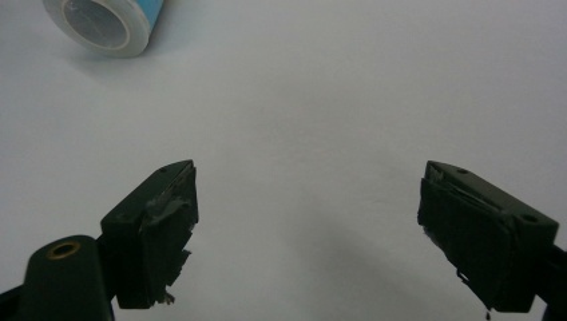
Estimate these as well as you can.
Between the surface at [285, 207] and the surface at [360, 39], which is at greater depth?
[A] the surface at [285, 207]
[B] the surface at [360, 39]
B
Is the surface at [75, 123] less than 40cm out from the lens?
[A] Yes
[B] No
A
Depth to the surface at [332, 265], please.
[A] 54.9cm
[B] 13.6cm
[C] 110.3cm
[D] 27.3cm
B
distance camera the surface at [26, 46]
[A] 82.5cm
[B] 34.7cm
[C] 53.5cm
[D] 22.5cm
D
